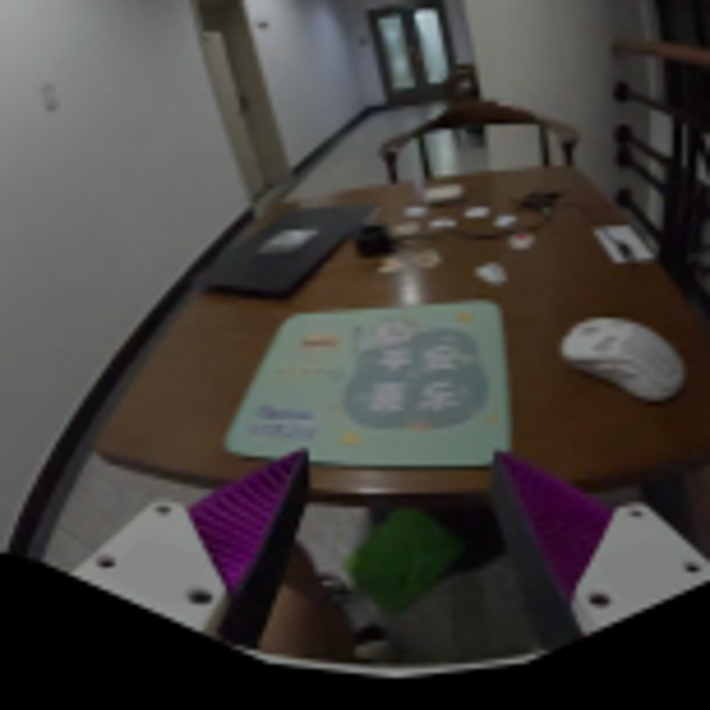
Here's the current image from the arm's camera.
What depth would a depth sensor at the camera report for the spot at pixel column 421, row 25?
(a) 1.48 m
(b) 3.24 m
(c) 4.79 m
(d) 2.19 m
(c)
Is distance camera to the spot at pixel column 103, row 154 smaller than 0.9 m?
(a) Yes
(b) No
(b)
Where along the depth axis is the spot at pixel column 670, row 297, counting from the camera?
(a) 0.35 m
(b) 0.56 m
(a)
What's the camera depth reading for the spot at pixel column 348, row 2?
(a) 2.29 m
(b) 4.75 m
(b)
